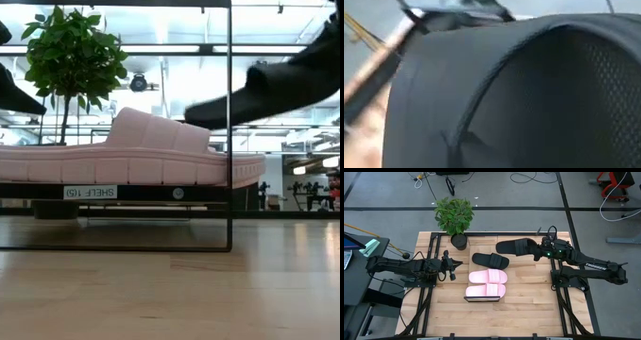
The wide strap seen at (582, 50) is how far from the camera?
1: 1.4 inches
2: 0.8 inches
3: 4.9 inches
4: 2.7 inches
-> 3
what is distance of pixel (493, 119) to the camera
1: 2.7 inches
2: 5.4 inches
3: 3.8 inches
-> 2
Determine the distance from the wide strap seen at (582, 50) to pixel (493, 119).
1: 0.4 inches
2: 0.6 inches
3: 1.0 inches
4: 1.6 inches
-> 4
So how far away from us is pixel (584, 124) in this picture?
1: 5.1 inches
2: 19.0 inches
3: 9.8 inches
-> 1
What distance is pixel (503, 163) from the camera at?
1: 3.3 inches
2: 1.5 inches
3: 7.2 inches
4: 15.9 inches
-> 1
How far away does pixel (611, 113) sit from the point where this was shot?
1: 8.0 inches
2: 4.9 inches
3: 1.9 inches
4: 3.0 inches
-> 2
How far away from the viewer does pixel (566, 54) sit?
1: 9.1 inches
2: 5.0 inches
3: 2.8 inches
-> 2
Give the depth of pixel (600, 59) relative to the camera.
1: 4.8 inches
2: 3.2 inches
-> 1
